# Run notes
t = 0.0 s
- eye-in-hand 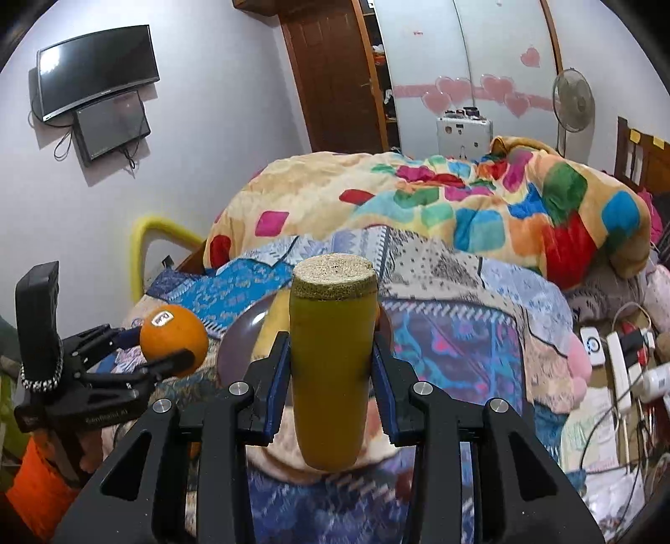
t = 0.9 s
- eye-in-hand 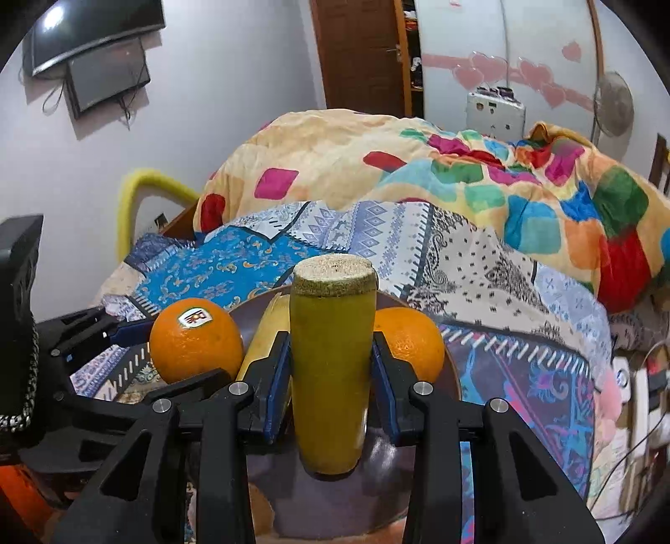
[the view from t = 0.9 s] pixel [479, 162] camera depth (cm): 50.6
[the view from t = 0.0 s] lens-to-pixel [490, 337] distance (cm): 23.1
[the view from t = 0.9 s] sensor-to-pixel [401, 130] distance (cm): 65.8
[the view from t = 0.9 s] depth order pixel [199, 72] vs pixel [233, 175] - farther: pixel [199, 72]
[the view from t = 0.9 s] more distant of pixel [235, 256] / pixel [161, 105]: pixel [161, 105]
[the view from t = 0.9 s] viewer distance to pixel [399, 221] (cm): 34.2
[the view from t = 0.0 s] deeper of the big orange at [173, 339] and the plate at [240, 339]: plate
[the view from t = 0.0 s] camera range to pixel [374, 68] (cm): 142.2
